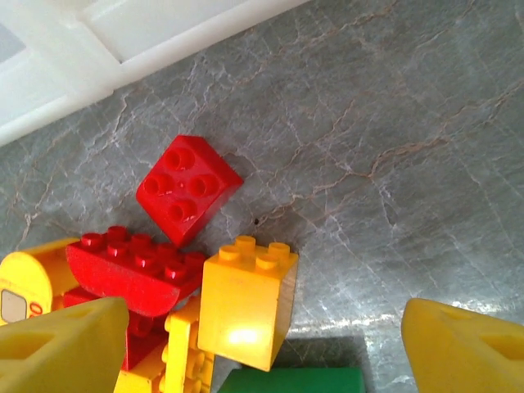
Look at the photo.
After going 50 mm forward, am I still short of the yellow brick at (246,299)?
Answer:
No.
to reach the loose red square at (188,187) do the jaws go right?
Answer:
No.
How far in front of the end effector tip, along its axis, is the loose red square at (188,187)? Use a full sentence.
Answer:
The forward offset of the loose red square at (188,187) from the gripper's fingertips along the approach axis is 5.5 cm.
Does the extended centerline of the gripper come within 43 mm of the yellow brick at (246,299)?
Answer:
Yes.
